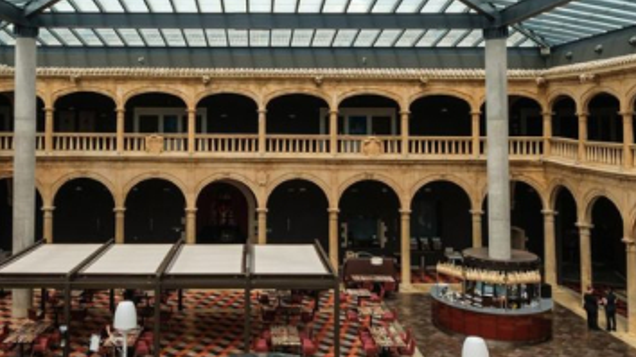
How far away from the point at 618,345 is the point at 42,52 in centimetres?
2297

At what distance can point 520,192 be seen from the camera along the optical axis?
96.6 ft

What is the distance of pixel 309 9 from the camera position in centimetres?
2167

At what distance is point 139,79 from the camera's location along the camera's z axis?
2367cm

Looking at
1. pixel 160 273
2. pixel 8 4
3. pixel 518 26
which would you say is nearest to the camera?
pixel 160 273

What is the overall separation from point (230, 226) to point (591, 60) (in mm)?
16386

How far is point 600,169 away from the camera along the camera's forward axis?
20080 mm

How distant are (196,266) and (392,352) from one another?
5.80 meters

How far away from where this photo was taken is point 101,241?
27734 mm

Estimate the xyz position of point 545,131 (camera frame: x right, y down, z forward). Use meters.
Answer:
(8.61, -1.78, 24.19)

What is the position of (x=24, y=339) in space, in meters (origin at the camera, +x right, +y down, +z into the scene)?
(-7.85, 4.31, 15.77)

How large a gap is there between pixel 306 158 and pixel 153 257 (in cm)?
803

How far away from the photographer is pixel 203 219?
28.4m

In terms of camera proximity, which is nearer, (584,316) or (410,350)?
(410,350)

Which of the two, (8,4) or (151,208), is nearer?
(8,4)

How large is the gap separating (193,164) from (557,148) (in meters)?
14.0

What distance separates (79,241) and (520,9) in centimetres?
2090

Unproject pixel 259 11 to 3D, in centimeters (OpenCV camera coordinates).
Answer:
(-215, -596, 2179)

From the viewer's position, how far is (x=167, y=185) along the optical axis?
1088 inches

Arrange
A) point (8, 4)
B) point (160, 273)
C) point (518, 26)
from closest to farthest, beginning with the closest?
1. point (160, 273)
2. point (8, 4)
3. point (518, 26)

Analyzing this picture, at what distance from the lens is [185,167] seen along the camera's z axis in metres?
23.7

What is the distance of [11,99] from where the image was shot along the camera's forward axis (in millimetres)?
26263

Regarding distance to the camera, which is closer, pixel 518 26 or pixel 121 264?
pixel 121 264
